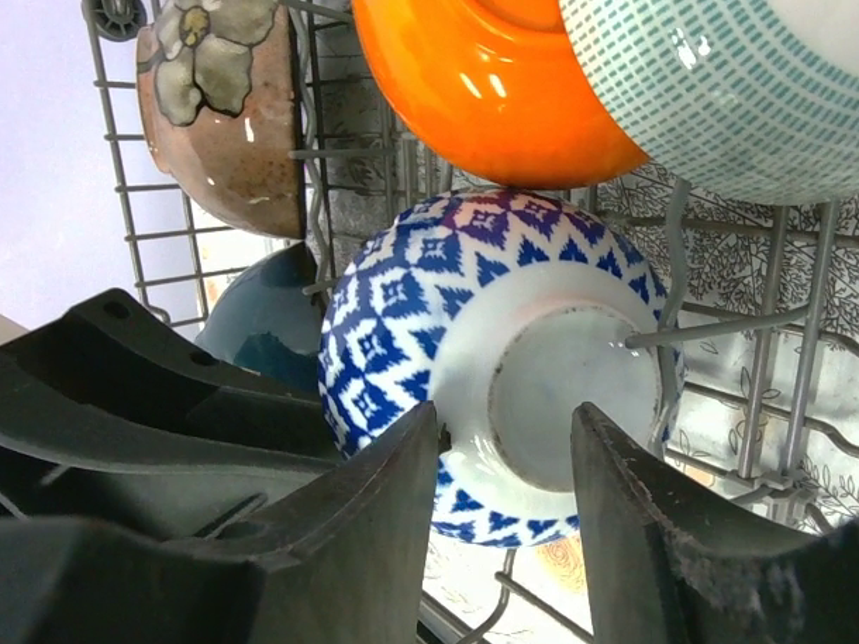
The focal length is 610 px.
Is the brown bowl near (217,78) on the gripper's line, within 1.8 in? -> Nope.
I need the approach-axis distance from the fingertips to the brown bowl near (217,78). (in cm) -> That'd be 15.1 cm.
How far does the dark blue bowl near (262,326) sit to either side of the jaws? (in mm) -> Approximately 109 mm left.
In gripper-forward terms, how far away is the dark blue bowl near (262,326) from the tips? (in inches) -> Close to 3.8 in.
